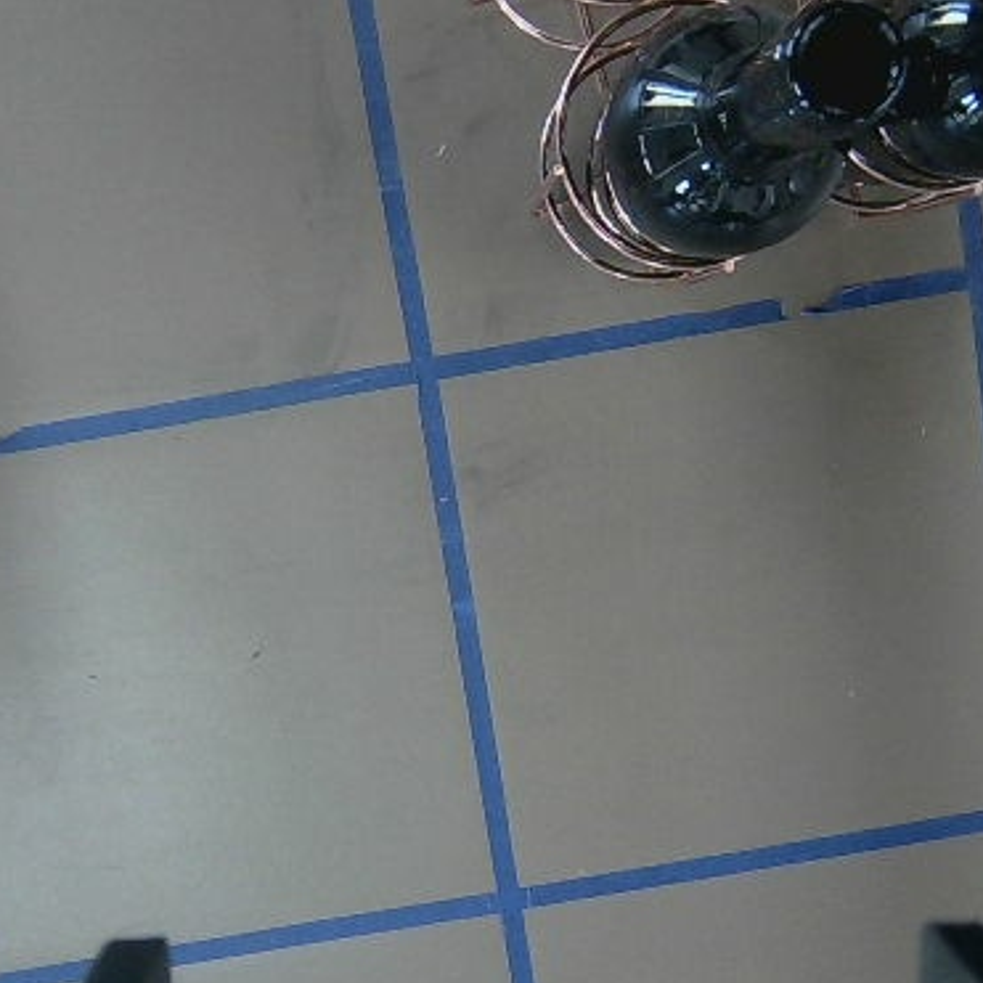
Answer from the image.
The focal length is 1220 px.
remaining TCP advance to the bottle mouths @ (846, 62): 0.11 meters
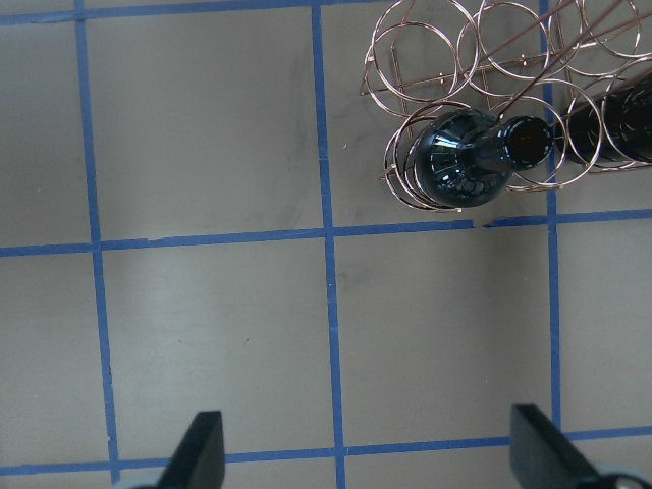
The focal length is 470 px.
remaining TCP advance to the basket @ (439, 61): 0.35 meters
